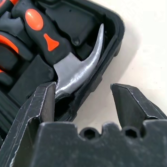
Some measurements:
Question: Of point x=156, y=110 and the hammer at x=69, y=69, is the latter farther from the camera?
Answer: Yep

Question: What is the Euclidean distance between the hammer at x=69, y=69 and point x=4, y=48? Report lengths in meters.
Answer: 0.09 meters

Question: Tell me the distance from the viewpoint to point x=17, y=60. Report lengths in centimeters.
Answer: 16 centimeters

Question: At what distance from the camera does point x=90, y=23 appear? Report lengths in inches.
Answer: 6 inches

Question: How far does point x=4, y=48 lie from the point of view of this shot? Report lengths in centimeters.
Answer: 16 centimeters

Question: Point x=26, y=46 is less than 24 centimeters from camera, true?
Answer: Yep

